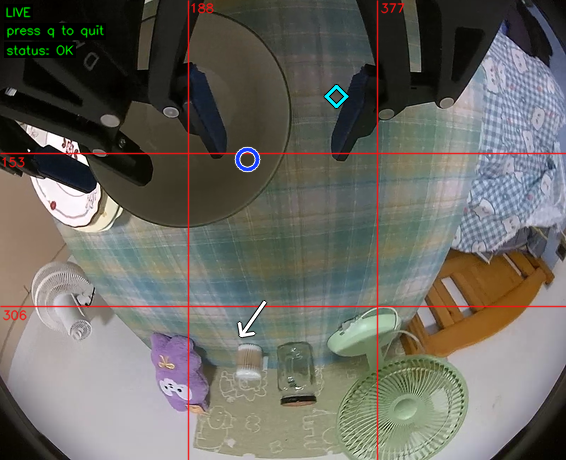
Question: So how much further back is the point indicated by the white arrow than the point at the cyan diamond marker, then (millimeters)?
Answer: My estimate is 212mm.

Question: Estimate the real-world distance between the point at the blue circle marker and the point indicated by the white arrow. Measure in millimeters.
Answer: My estimate is 396mm.

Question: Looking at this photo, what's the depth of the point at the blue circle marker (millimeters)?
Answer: 126mm.

